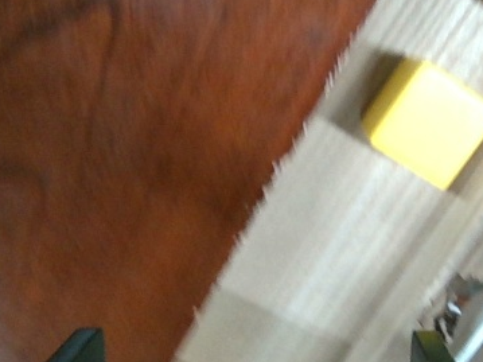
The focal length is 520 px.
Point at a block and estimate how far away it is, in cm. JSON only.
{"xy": [432, 121], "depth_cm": 26.1}
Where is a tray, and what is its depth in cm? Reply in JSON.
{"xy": [354, 236], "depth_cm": 33.1}
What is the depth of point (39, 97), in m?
0.230
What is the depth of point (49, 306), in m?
0.256
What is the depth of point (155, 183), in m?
0.237
